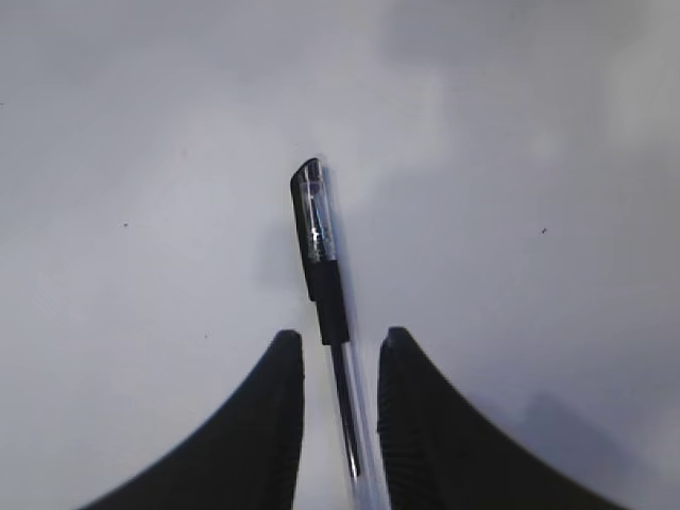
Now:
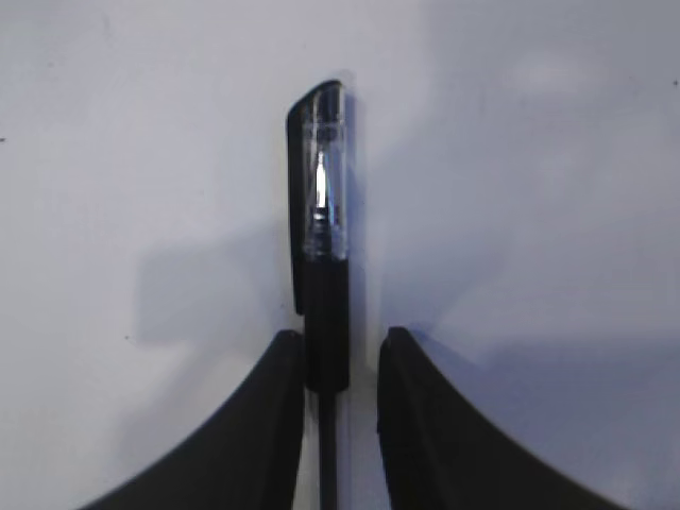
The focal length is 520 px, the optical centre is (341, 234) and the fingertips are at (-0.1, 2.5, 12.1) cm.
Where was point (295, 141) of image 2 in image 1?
[296, 195]
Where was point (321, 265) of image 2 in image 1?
[321, 264]
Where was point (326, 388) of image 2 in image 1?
[334, 341]
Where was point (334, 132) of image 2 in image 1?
[317, 186]
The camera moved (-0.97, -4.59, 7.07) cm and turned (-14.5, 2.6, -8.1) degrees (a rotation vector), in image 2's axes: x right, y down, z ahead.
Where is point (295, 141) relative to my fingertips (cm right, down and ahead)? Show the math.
In image 1: (296, 195)
Lens distortion: small
Without the rotation = (296, 195) rotated by (14.5, -2.6, 8.1) degrees = (285, 49)
Disparity in y = 49 - 141 = -92 px
Pixels from centre = 49 - 234 = -185 px
Depth = (focal length * move down - pixels from centre * move ahead) / disparity = (520 * (-4.59) - (-185) * 7.07) / (-92) = (-2386.8 - (-1307.95)) / (-92) = -1078.85 / (-92) = 11.7 cm
Right of the camera = (x - centre x) * depth / focal length = (295 - 341) * 11.7 / 520 = -1.0 cm
Down from the camera = (y - centre y) * depth / focal length = (141 - 234) * 11.7 / 520 = -2.1 cm
From the fingertips = (right, down, depth) - fingertips = (-1.0, -2.1, 11.7) - (-0.1, 2.5, 12.1) = (-0.9, -4.6, -0.4) cm
Between the fingers? no
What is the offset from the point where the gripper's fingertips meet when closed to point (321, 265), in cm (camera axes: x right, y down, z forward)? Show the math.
In image 1: (321, 264)
Lens distortion: small
Without the rotation = (321, 264) rotated by (14.5, -2.6, 8.1) degrees = (302, 126)
Disparity in y = 126 - 265 = -139 px
Pixels from centre = 126 - 234 = -108 px
Depth = (focal length * move down - pixels from centre * move ahead) / disparity = (520 * (-4.59) - (-108) * 7.07) / (-139) = (-2386.8 - (-763.56)) / (-139) = -1623.24 / (-139) = 11.7 cm
Right of the camera = (x - centre x) * depth / focal length = (321 - 341) * 11.7 / 520 = -0.5 cm
Down from the camera = (y - centre y) * depth / focal length = (265 - 234) * 11.7 / 520 = 0.7 cm
From the fingertips = (right, down, depth) - fingertips = (-0.5, 0.7, 11.7) - (-0.1, 2.5, 12.1) = (-0.4, -1.8, -0.4) cm
Between the fingers? no
